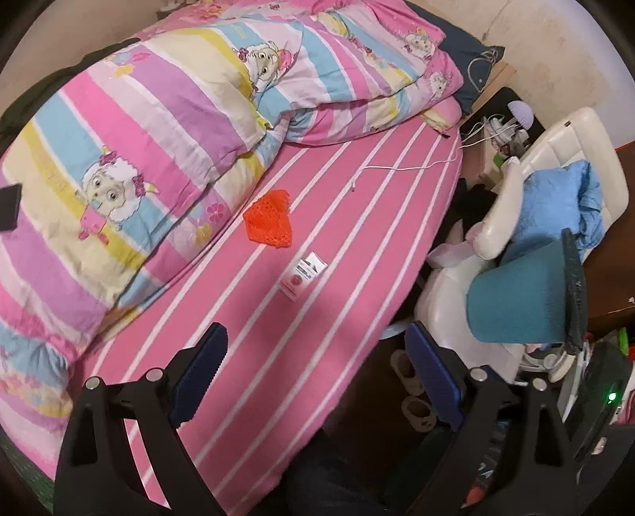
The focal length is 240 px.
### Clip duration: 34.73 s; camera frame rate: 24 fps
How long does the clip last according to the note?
34.73 s

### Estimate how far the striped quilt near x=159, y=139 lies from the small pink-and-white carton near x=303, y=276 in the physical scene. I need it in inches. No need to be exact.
about 12 inches

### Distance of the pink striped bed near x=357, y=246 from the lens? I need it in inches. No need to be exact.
about 19 inches

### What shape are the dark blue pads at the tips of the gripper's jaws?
Roughly rectangular

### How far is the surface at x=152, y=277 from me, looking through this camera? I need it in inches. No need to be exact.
about 12 inches

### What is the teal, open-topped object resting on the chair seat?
A bin

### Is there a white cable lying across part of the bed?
Yes, a thin white cable runs over the bed's edge.

